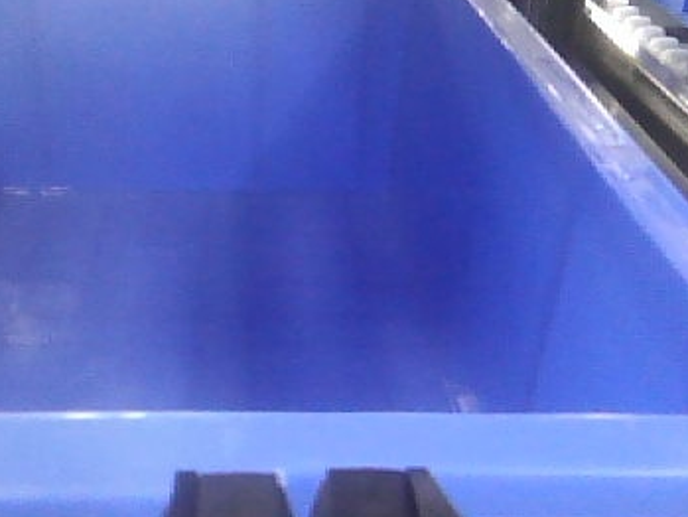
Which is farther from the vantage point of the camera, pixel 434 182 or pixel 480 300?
pixel 434 182

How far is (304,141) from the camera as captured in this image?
0.619 m

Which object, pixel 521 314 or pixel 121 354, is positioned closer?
pixel 521 314

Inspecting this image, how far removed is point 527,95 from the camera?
1.191ft

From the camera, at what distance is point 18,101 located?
1.942 ft

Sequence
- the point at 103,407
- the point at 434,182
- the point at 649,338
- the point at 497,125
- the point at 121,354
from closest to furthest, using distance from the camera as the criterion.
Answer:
the point at 649,338
the point at 497,125
the point at 103,407
the point at 121,354
the point at 434,182

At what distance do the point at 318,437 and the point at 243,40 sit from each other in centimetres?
44.6

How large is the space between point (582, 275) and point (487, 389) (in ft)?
0.378

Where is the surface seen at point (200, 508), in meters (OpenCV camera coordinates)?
(-0.015, 0.025, 0.099)

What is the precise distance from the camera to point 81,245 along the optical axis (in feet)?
1.830

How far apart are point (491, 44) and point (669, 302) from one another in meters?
0.197

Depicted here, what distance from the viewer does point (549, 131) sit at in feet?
1.106

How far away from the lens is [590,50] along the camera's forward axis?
94.3 cm

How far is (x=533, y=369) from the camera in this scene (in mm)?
351

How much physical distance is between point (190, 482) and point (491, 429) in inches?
3.52

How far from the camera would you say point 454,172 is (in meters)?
0.470

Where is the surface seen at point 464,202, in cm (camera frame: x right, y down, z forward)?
(5.5, -2.6, 45.2)

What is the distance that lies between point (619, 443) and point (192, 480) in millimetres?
103

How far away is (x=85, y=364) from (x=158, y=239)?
126 millimetres

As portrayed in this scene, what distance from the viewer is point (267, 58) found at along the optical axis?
0.594 meters

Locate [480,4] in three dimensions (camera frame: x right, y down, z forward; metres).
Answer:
(0.061, -0.114, 0.446)

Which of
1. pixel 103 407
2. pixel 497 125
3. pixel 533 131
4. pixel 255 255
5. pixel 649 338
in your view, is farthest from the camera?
pixel 255 255

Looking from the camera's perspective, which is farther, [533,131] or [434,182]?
[434,182]
